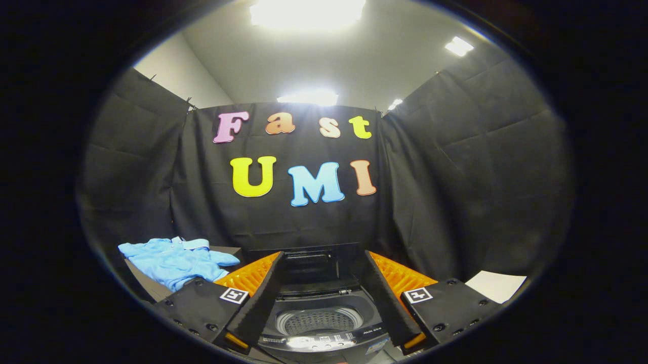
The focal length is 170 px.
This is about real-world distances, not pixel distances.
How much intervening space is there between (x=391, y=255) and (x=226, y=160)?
1399 millimetres

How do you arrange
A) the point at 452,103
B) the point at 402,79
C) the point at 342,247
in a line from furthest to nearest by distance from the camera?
the point at 402,79, the point at 452,103, the point at 342,247

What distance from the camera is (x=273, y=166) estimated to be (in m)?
1.03

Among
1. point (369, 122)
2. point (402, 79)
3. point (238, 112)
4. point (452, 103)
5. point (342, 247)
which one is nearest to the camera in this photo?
point (342, 247)

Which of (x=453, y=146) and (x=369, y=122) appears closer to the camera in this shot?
(x=453, y=146)

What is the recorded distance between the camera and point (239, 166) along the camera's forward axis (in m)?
0.98

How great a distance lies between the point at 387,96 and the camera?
267.7 centimetres

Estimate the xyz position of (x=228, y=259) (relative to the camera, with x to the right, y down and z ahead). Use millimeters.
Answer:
(-244, 196, 316)

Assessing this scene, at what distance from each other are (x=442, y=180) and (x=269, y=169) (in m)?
1.08

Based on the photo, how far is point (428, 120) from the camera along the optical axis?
90.8 centimetres

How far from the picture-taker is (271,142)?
109.1 centimetres

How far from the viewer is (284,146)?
1098 mm

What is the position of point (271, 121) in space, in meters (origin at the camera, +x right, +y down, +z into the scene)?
(-0.450, -0.615, 1.148)

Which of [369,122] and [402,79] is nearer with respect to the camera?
[369,122]

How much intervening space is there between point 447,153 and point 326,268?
93.7 centimetres

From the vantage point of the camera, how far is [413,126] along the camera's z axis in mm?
1058

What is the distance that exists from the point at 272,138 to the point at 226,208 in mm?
638

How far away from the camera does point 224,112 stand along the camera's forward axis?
104.9cm

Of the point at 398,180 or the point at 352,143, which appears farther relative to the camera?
the point at 352,143

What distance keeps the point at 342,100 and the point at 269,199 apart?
9.685ft

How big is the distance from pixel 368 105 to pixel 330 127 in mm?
2450

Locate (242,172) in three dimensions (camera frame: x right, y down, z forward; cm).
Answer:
(-55.9, -12.4, 97.8)

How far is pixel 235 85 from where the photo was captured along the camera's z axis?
2155 millimetres
